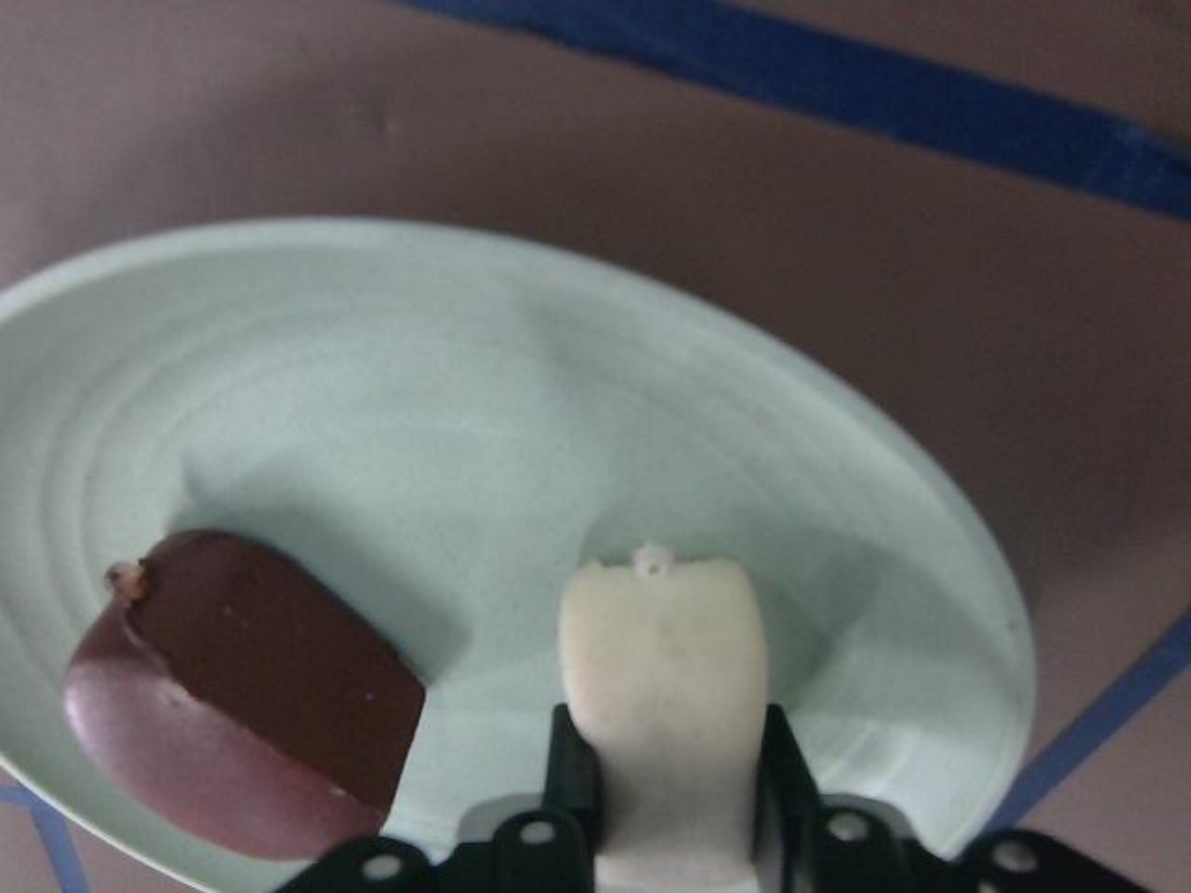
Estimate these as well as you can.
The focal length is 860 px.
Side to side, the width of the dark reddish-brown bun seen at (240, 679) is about 6 centimetres.
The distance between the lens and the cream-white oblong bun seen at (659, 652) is 14 centimetres.
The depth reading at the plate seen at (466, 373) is 13 centimetres.
